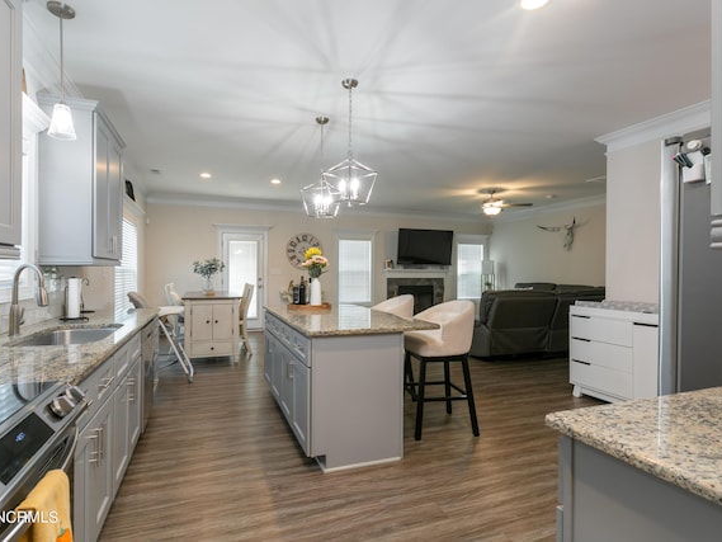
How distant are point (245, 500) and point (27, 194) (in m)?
2.30

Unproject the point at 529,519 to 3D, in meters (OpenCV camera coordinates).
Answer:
(0.86, 1.26, 1.94)

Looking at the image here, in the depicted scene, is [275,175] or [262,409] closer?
[262,409]

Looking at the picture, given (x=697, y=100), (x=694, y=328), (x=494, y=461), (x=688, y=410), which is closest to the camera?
(x=688, y=410)

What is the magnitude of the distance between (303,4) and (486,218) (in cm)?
829

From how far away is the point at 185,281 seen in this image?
7210 millimetres

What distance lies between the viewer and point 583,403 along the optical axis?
369cm

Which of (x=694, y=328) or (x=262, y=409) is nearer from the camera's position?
(x=694, y=328)

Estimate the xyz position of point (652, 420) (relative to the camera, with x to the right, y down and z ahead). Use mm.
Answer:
(673, 346, 891)

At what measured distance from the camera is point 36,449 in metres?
0.87

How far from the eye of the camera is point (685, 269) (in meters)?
1.67

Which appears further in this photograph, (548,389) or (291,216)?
(291,216)

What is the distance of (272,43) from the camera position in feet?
7.77

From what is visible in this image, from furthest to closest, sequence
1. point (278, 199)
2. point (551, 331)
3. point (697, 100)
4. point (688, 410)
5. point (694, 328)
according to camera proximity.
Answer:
point (278, 199)
point (551, 331)
point (697, 100)
point (694, 328)
point (688, 410)

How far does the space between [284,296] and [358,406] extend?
557cm

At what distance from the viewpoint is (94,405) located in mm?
1499

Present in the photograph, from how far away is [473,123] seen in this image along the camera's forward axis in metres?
3.71

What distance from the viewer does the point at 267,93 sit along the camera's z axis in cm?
304

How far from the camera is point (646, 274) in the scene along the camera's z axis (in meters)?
3.78

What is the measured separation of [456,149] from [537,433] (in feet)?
10.2

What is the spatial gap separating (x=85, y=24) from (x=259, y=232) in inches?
219

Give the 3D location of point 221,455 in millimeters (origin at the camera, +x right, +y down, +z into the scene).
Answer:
(-960, 1262, 2554)

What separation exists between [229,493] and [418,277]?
7.19 metres
